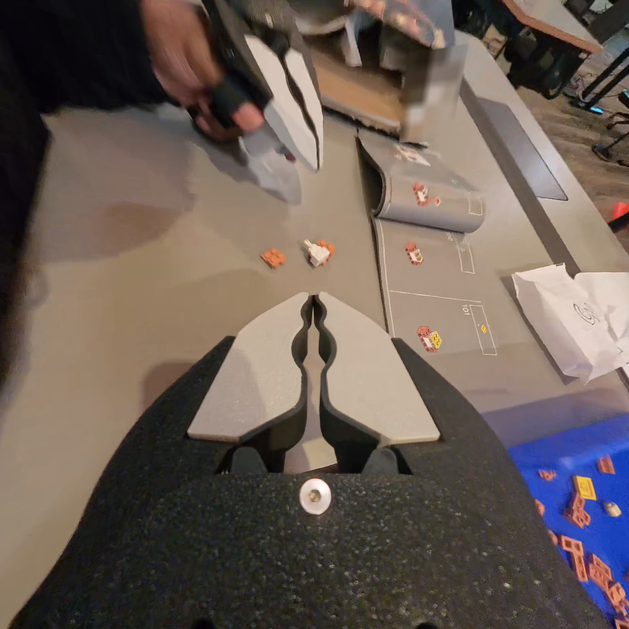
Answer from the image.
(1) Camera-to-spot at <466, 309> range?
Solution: Around 28.1 centimeters.
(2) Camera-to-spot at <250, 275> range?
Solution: Around 23.1 centimeters.
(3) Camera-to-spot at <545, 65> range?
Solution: Around 193.4 centimeters.
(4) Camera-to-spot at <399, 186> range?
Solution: Around 27.2 centimeters.
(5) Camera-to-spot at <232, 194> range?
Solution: Around 26.0 centimeters.
